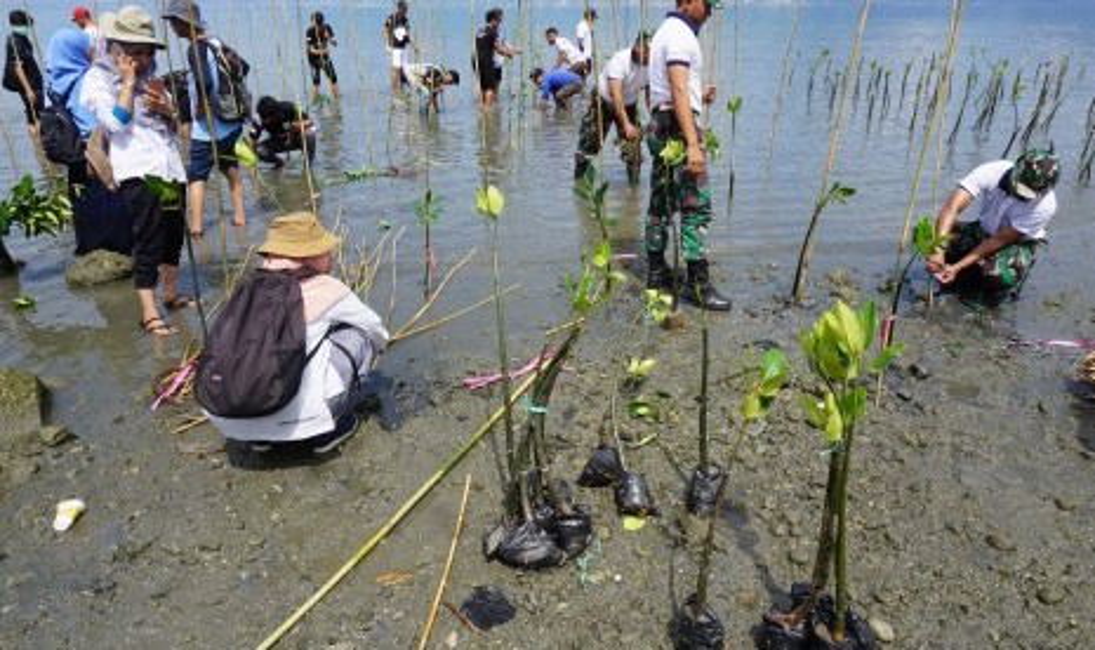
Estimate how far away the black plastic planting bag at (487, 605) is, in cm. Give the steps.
Edge pixels: (473, 587), (506, 623)
Physical size ≈ 17.2 cm
Apparent size = √((506 - 473)² + (623 - 587)²) = 49 px
Focal length ≈ 740 px
Distance = focal length × physical size / apparent size = 740 × 17.2 / 49 = 259.8 cm
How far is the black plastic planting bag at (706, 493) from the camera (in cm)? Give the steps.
Edge pixels: (712, 464), (694, 515)
Physical size ≈ 22.4 cm
Apparent size = √((712 - 694)² + (515 - 464)²) = 54 px
Distance = focal length × physical size / apparent size = 740 × 22.4 / 54 = 307.0 cm
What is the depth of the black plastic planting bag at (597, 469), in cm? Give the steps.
Edge pixels: (580, 472), (623, 472)
Physical size ≈ 18.4 cm
Apparent size = 623 - 580 = 43 px
Distance = focal length × physical size / apparent size = 740 × 18.4 / 43 = 316.7 cm
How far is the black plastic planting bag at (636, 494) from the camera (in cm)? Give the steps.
Edge pixels: (633, 471), (633, 516)
Physical size ≈ 18.7 cm
Apparent size = 516 - 471 = 45 px
Distance = focal length × physical size / apparent size = 740 × 18.7 / 45 = 307.5 cm
